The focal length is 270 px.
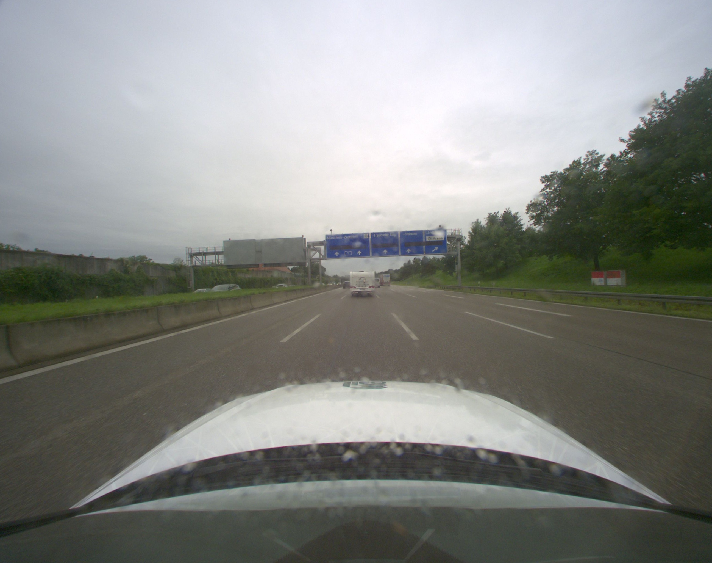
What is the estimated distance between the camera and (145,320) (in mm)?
8053

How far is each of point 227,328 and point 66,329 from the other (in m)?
3.80

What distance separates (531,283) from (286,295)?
1176 inches

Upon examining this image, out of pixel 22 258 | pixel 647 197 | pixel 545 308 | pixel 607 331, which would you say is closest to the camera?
pixel 607 331

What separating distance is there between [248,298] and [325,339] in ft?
32.1

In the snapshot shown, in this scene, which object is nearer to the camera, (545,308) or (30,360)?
(30,360)

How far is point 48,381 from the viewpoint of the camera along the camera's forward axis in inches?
166

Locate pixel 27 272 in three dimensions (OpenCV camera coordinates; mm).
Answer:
(-34802, -747, 27760)

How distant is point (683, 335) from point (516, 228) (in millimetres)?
50987

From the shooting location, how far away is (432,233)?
4052 centimetres

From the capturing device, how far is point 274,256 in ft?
176

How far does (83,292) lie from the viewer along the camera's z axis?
33.5m

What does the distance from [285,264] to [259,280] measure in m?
28.5

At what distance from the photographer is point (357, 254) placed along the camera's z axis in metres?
41.2

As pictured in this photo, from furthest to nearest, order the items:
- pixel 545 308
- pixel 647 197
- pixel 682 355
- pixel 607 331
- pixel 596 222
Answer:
pixel 596 222
pixel 647 197
pixel 545 308
pixel 607 331
pixel 682 355

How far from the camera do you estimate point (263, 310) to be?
14.8 m

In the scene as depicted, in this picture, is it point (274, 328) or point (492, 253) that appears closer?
point (274, 328)

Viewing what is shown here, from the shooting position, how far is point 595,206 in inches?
1009

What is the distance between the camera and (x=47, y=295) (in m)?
29.4

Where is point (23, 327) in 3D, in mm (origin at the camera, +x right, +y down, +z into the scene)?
(-6617, 925, 5217)

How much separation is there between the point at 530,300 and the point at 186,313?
1978 centimetres

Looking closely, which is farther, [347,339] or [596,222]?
[596,222]

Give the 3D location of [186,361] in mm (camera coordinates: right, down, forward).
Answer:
(-3475, 1607, 5312)
